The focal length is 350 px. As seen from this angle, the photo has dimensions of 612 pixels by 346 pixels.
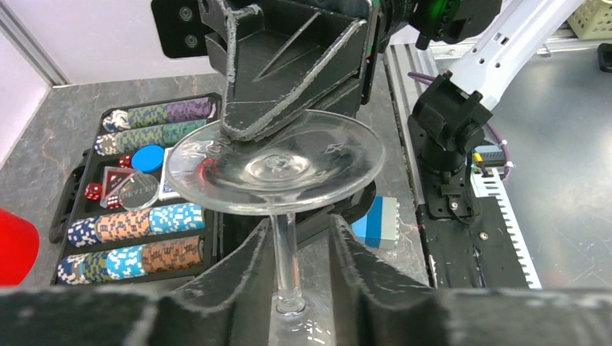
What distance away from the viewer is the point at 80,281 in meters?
0.417

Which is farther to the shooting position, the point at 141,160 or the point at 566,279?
the point at 141,160

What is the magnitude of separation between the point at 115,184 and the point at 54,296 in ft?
1.730

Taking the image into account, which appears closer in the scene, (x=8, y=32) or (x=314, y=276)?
(x=314, y=276)

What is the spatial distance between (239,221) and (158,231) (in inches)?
4.12

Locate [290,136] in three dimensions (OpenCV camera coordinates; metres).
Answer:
(-0.006, -0.014, 0.129)

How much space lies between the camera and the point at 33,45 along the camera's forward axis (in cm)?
70.5

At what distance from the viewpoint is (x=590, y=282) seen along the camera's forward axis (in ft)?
1.358

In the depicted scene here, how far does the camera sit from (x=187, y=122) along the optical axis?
1.790ft

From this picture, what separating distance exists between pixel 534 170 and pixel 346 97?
48.0 cm

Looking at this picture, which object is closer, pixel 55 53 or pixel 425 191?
pixel 425 191

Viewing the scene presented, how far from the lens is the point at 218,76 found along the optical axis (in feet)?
2.351

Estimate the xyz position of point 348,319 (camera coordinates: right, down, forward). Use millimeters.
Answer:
(10, 33, 77)

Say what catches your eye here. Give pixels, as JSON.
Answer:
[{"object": "stem", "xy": [286, 250]}]

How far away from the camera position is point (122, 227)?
44.4 centimetres

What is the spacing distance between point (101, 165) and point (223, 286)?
53.9 cm

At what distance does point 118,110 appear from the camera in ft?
1.916

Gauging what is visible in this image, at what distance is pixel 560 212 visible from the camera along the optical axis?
472mm
